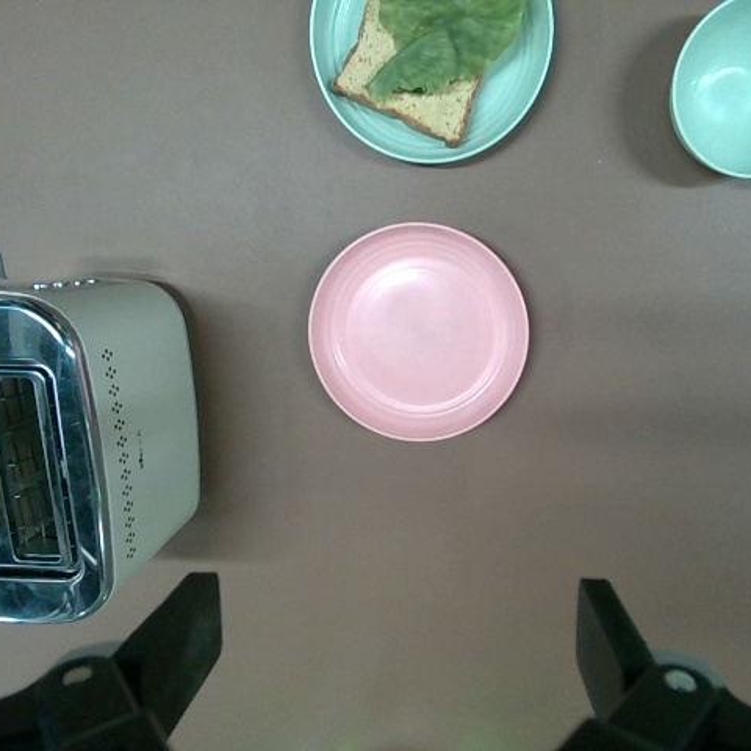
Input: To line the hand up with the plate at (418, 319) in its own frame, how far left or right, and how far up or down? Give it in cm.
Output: It's 0.9 cm left and 8.5 cm up.
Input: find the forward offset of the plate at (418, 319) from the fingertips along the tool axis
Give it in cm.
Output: The plate at (418, 319) is 40.8 cm ahead.
